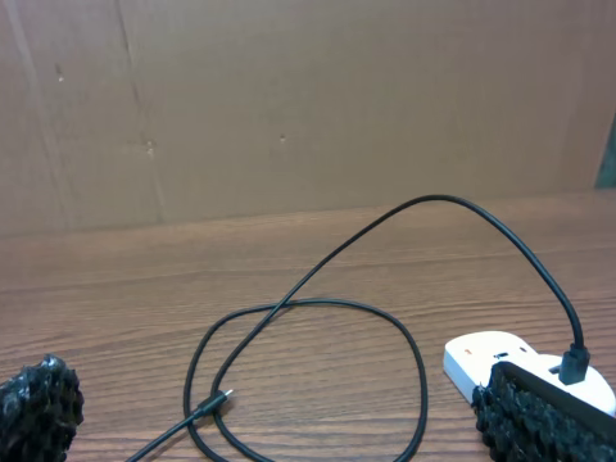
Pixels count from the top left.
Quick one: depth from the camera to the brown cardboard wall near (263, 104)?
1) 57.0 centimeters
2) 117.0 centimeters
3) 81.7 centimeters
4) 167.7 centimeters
1

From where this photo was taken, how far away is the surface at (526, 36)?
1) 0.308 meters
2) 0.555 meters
2

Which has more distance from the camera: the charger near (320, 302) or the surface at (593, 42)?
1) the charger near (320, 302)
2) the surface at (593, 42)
2

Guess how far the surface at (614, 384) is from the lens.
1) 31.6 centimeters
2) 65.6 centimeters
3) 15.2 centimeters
1

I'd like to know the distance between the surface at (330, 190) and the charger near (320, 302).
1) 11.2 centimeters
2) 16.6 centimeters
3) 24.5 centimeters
3

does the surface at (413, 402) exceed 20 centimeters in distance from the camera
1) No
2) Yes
2

